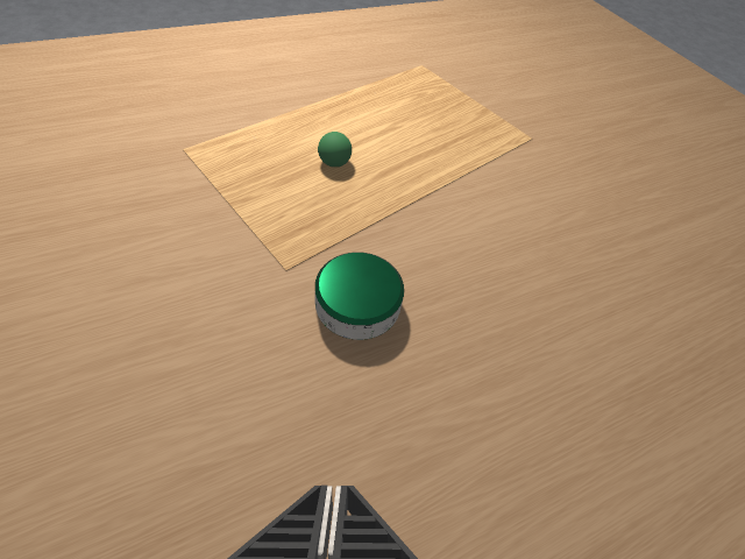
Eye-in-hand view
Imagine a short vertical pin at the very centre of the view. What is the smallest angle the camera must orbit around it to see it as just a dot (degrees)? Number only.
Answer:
37
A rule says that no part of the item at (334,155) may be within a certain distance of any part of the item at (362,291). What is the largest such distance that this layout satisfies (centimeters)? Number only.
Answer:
15
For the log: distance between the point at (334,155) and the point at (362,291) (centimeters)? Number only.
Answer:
21
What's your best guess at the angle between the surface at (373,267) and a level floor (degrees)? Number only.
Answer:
0
